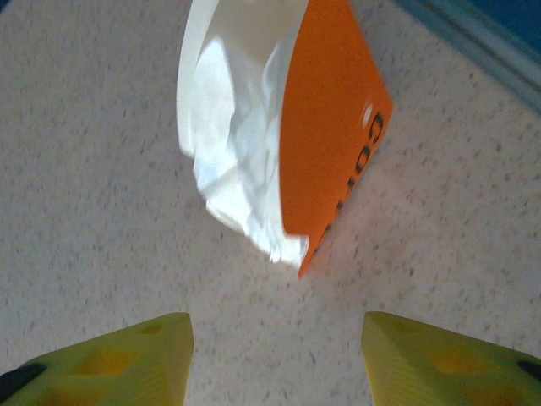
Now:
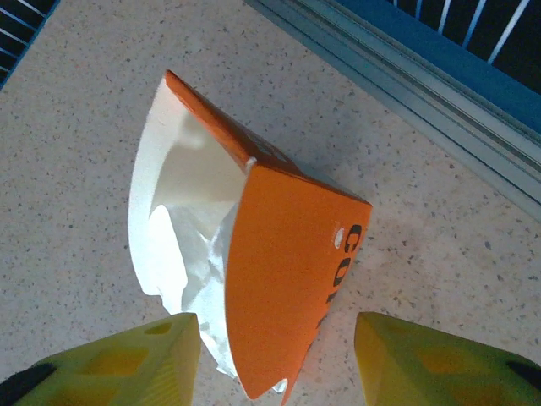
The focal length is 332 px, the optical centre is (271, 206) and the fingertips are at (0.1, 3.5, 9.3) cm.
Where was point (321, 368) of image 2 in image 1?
[331, 263]
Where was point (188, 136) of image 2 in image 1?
out of view
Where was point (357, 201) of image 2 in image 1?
[384, 90]
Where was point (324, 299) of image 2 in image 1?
[345, 181]
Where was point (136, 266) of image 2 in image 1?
[178, 111]
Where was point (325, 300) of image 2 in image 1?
[347, 182]
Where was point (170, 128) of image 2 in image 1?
out of view
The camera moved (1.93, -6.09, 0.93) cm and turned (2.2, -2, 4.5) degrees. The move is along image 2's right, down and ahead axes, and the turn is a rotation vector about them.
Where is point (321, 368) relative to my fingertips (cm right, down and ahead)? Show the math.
Same point in image 1: (331, 263)
Lens distortion: small
With the camera's turn undone = (331, 263) rotated by (-2.2, 2, -4.5) degrees = (348, 271)
Shift in y = 271 - 368 = -97 px
Pixels from centre = 271 - 206 = 65 px
Depth = (focal length * move down - pixels from centre * move ahead) / shift = (332 * (-6.09) - 65 * 0.93) / (-97) = (-2021.88 - 60.45) / (-97) = -2082.33 / (-97) = 21.5 cm
Right of the camera = (x - centre x) * depth / focal length = (321 - 271) * 21.5 / 332 = 3.2 cm
Down from the camera = (y - centre y) * depth / focal length = (368 - 206) * 21.5 / 332 = 10.5 cm
Offset = (right, down, depth) - fingertips = (3.2, 10.5, 21.5) - (0.1, 3.5, 9.3) = (3.1, 7.0, 12.2) cm
Would the fingertips close on that exact spot? no
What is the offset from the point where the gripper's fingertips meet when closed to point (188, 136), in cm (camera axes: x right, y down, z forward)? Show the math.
Same point in image 1: out of view, so can't triangulate
Depth by eye: about 11.2 cm
Right of the camera = (x - centre x) * depth / focal length = (188 - 271) * 11.2 / 332 = -2.8 cm
Down from the camera = (y - centre y) * depth / focal length = (136 - 206) * 11.2 / 332 = -2.4 cm
Offset = (right, down, depth) - fingertips = (-2.8, -2.4, 11.2) - (0.1, 3.5, 9.3) = (-2.9, -5.9, 1.9) cm
Would the fingertips close on that exact spot? no
